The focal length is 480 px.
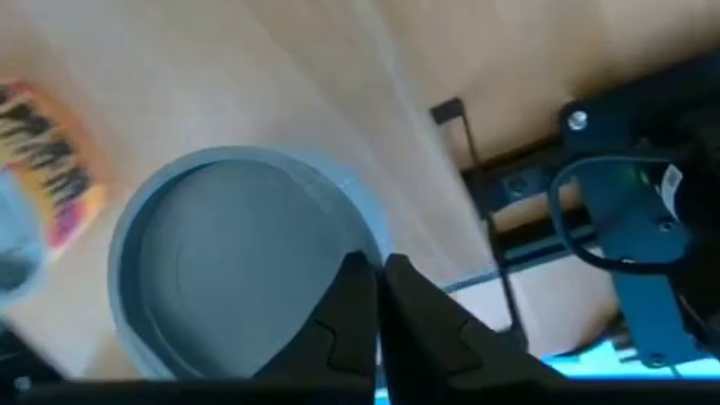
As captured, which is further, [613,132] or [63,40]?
[613,132]

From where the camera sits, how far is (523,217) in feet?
0.994

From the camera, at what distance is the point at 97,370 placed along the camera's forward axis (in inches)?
8.37

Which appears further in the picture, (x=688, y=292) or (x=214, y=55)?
(x=688, y=292)

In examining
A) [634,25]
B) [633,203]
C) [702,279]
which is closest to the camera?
[702,279]

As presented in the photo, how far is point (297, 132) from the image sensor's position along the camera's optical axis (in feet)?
0.461

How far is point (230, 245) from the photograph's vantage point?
120 mm

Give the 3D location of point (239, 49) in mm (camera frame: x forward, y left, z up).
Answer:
(130, 33, 42)

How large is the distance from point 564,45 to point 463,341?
24.2 centimetres

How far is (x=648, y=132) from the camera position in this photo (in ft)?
0.844

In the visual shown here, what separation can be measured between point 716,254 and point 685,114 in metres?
0.092

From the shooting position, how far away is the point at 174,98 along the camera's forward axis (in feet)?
0.462

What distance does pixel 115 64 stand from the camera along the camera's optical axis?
13.8cm

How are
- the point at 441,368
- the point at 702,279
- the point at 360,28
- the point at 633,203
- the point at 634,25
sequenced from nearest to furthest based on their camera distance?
the point at 441,368 → the point at 360,28 → the point at 702,279 → the point at 634,25 → the point at 633,203

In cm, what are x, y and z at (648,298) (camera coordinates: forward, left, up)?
(30.9, -18.0, -6.0)

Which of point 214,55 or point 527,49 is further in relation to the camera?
point 527,49

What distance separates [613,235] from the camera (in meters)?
0.290

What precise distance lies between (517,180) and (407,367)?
0.222m

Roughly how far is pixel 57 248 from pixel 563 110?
0.243m

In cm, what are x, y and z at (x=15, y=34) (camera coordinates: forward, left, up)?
(13.6, 10.2, 5.0)

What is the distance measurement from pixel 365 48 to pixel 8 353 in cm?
51.0

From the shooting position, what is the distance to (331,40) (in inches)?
4.99

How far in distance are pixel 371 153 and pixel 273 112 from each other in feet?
0.101
